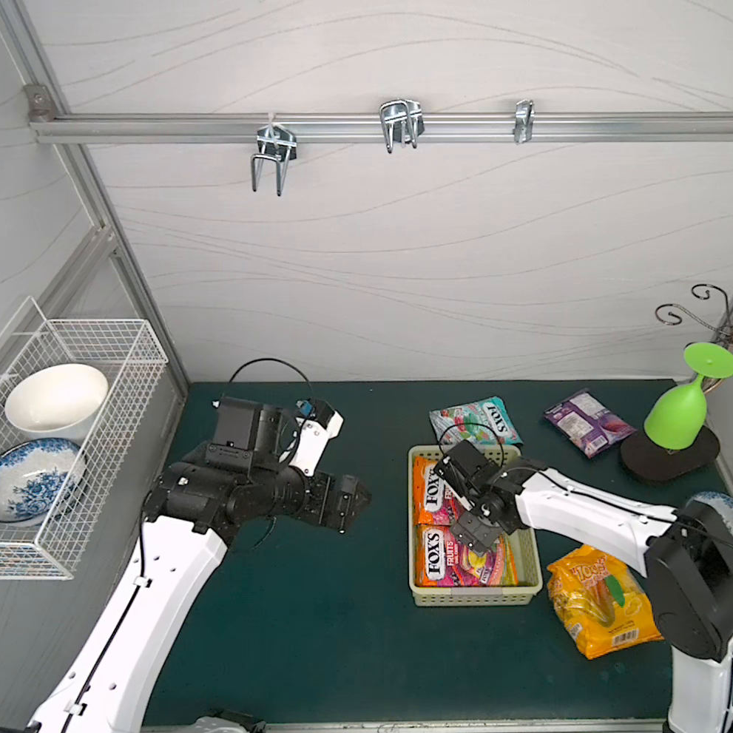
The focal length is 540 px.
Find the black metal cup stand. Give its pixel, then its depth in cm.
(710, 308), 92.2 cm
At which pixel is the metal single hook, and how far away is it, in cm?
(523, 121), 80.7 cm
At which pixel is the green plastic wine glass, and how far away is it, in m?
(676, 420), 0.873 m
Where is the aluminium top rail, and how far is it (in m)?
(46, 126), 0.785 m
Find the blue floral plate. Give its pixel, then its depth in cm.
(24, 482), 66.1 cm
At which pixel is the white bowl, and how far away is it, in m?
(56, 399), 0.777 m
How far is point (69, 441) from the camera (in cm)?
66.1
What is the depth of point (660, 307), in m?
0.903
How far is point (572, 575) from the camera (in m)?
0.899
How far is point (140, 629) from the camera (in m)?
0.425
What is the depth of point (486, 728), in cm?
81.5
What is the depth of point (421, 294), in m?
1.111
